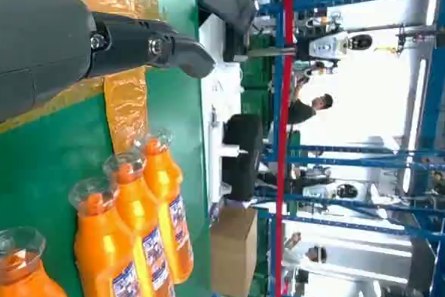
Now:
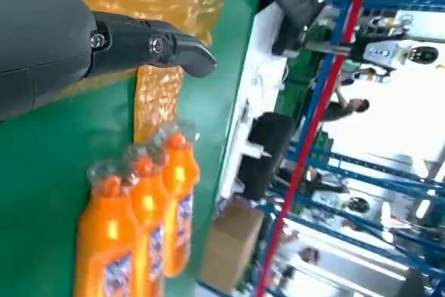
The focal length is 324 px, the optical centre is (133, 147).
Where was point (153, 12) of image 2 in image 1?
hidden
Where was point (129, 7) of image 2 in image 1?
hidden
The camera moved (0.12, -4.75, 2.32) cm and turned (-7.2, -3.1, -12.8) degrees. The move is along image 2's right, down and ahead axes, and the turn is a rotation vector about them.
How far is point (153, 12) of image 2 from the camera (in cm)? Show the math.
In image 1: hidden, so can't triangulate
Estimated depth ~ 40.1 cm
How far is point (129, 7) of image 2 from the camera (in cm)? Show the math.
In image 1: hidden, so can't triangulate
Estimated depth ~ 36.3 cm
